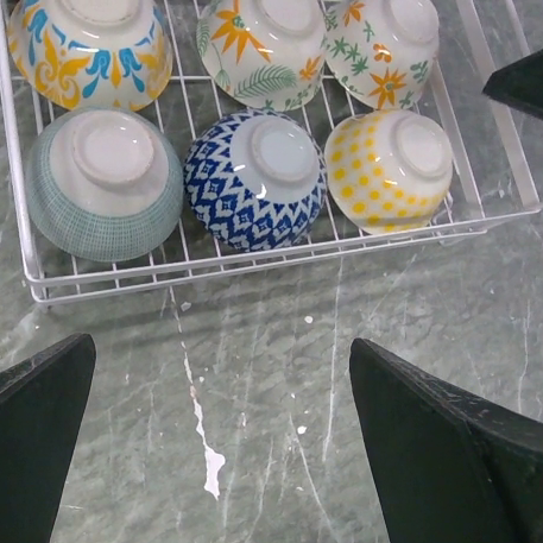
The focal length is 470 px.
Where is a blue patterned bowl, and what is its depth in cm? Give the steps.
Location: (102, 171)
Edge pixels: (104, 108), (104, 260)
Size in pixels = 260 - 108 = 152 px
Actual size: about 9.7 cm
Distance = focal length * actual size / size in pixels = 470 * 9.7 / 152 = 30.0 cm
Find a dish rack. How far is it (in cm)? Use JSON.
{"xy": [496, 189], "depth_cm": 52.7}
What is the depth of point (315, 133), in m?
0.460
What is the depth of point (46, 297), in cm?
34.4
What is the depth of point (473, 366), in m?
0.460
